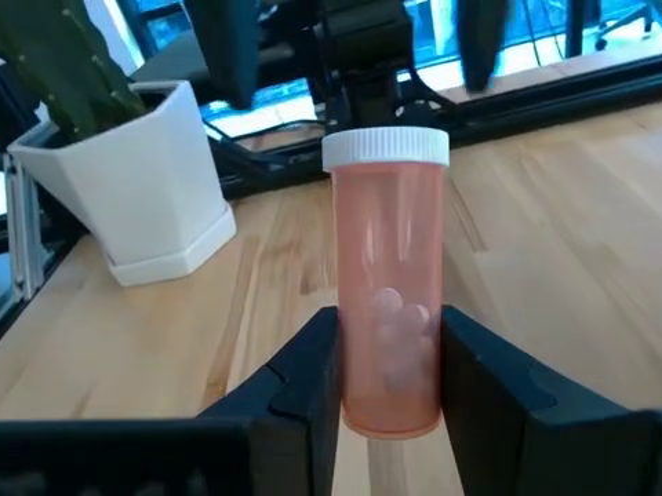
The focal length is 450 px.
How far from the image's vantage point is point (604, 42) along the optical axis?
283.7 cm

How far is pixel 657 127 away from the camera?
39.9 cm

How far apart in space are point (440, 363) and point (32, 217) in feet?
1.632

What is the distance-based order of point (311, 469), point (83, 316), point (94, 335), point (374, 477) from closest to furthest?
point (311, 469)
point (374, 477)
point (94, 335)
point (83, 316)

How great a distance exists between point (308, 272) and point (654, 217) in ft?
0.843

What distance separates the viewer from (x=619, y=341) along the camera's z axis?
23.8 centimetres

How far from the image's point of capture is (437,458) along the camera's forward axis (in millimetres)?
215

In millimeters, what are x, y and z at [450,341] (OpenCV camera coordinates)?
(24, 18, 88)

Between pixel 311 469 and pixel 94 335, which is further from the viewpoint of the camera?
pixel 94 335

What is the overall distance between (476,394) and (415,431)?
2.3cm

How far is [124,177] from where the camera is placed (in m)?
0.341

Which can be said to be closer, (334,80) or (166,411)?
(166,411)

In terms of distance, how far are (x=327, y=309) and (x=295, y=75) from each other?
75.4 cm

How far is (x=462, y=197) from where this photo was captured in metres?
0.389

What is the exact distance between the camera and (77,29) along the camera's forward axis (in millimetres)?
311

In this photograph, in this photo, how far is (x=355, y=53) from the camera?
40.7 cm

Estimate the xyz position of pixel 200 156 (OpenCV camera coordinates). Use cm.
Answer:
(-11.1, -7.9, 38.7)

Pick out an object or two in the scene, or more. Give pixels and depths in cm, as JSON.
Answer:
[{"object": "pink medicine bottle", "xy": [388, 281], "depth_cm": 9.0}]
